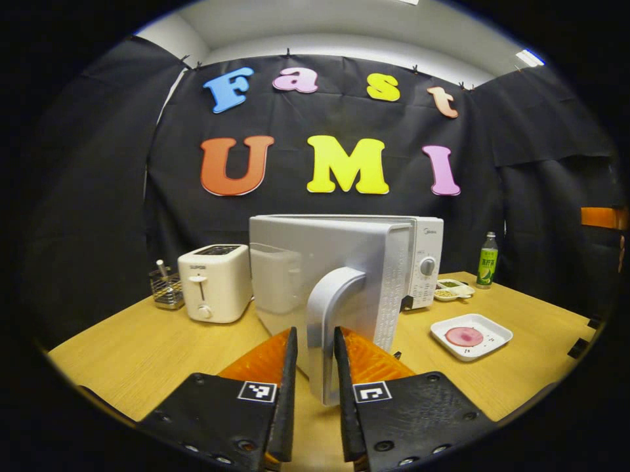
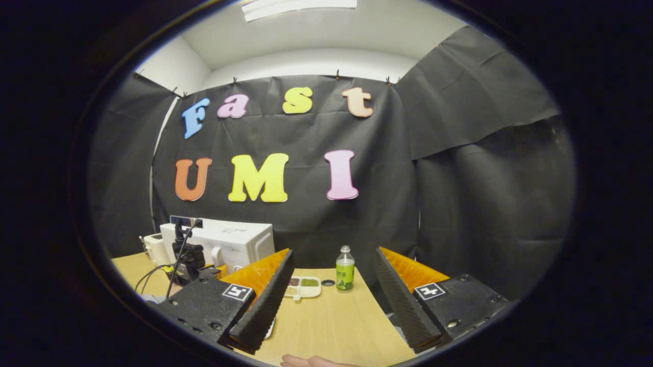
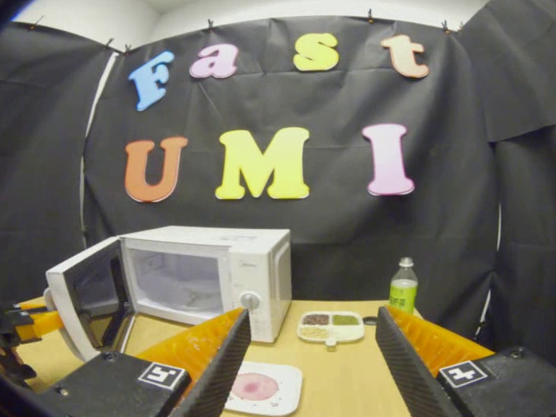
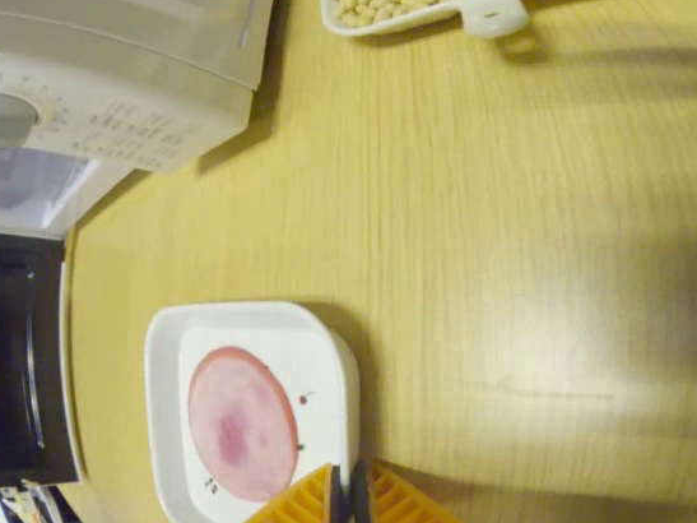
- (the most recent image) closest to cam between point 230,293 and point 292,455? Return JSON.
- {"value": "point 292,455"}
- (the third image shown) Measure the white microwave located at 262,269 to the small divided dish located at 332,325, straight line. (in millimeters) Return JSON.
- {"value_mm": 272}
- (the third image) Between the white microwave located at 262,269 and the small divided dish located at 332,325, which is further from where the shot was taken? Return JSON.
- {"value": "small divided dish"}
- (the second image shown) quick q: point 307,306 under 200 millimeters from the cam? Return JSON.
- {"value": false}
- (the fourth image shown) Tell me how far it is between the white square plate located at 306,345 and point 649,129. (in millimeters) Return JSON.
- {"value_mm": 153}
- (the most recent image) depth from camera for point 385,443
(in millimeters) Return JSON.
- {"value_mm": 132}
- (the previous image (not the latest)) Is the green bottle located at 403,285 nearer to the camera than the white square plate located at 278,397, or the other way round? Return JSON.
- {"value": "white square plate"}
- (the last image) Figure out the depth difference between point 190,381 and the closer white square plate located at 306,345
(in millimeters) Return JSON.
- {"value_mm": 47}
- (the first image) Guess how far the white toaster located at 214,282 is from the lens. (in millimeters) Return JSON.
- {"value_mm": 353}
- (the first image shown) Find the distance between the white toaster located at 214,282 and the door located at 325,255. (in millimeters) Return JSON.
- {"value_mm": 282}
